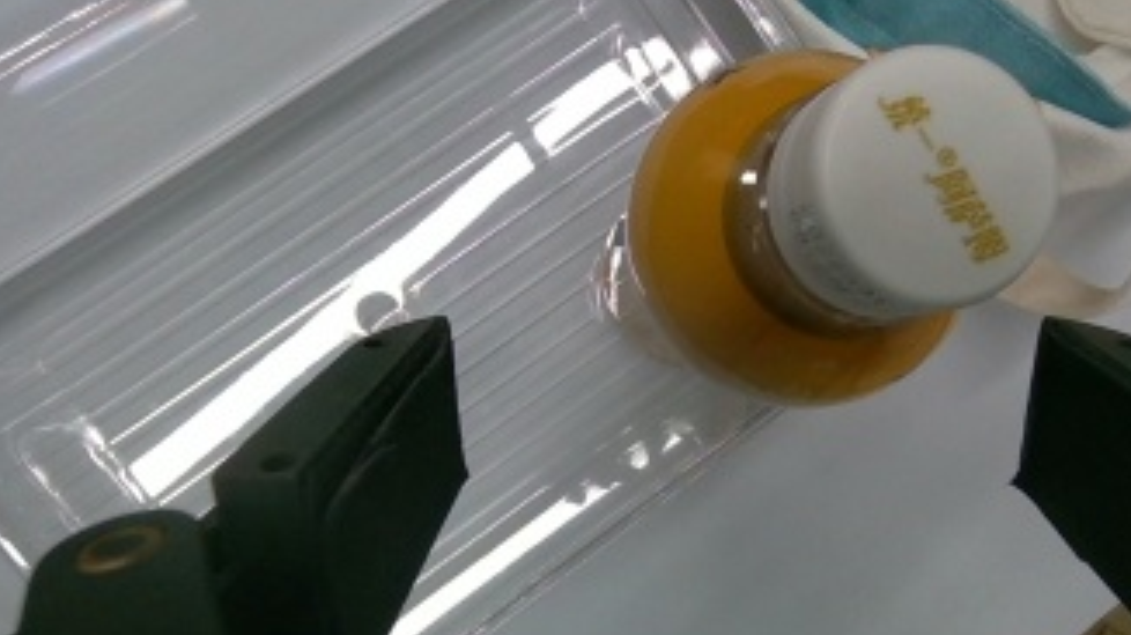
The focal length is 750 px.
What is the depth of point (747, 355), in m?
0.115
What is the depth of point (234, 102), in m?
0.230
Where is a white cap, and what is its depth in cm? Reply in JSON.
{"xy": [914, 185], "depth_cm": 8.1}
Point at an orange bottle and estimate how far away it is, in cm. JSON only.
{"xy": [848, 192], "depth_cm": 8.1}
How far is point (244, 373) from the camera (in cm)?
23.0
